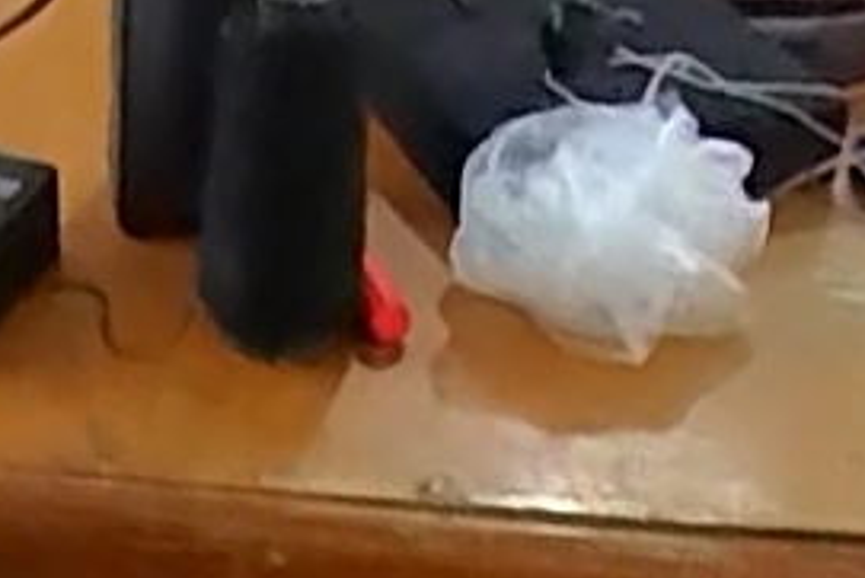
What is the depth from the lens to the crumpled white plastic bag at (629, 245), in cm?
60.3
